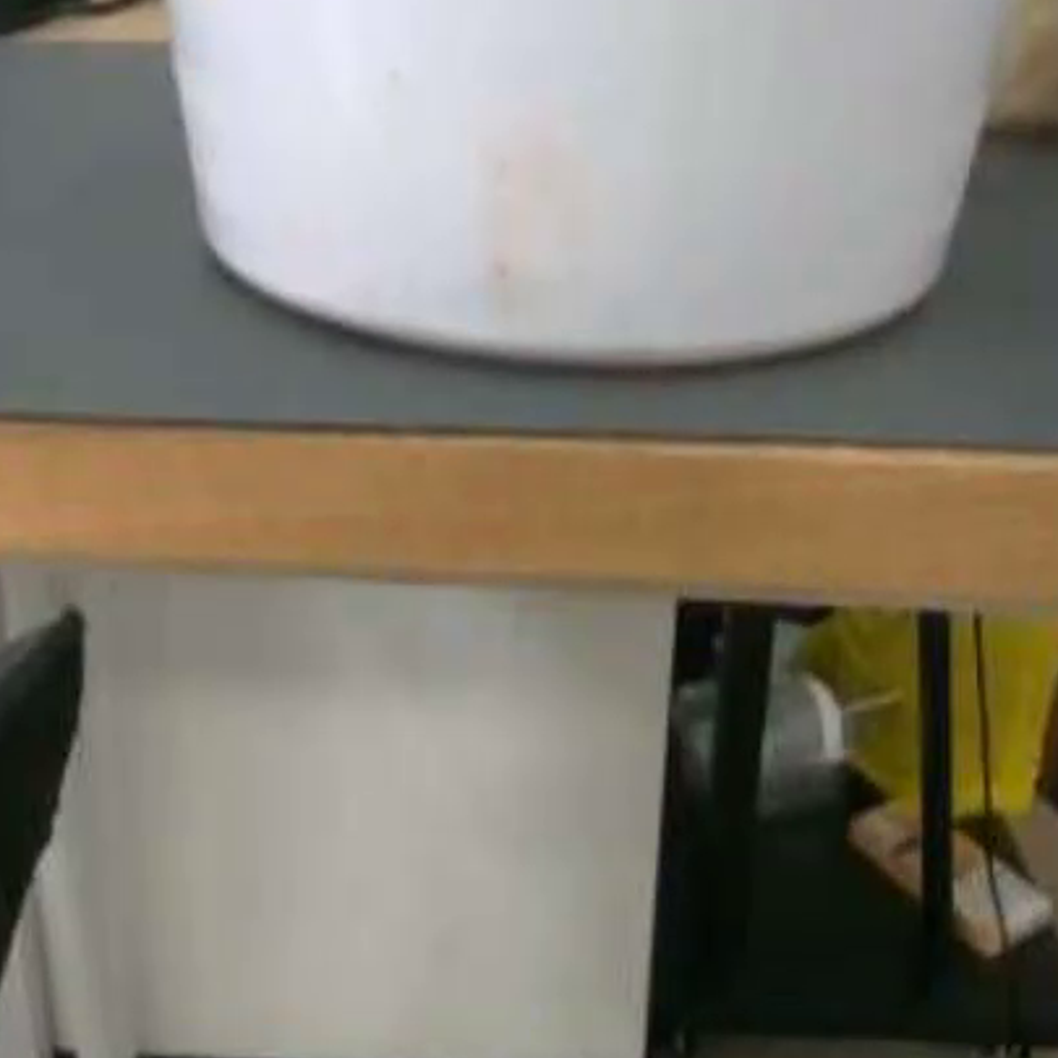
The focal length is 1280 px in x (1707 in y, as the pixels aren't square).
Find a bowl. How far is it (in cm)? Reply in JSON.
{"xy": [599, 40], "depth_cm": 24.4}
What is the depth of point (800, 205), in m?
0.270
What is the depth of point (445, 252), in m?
0.269
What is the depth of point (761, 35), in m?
0.247
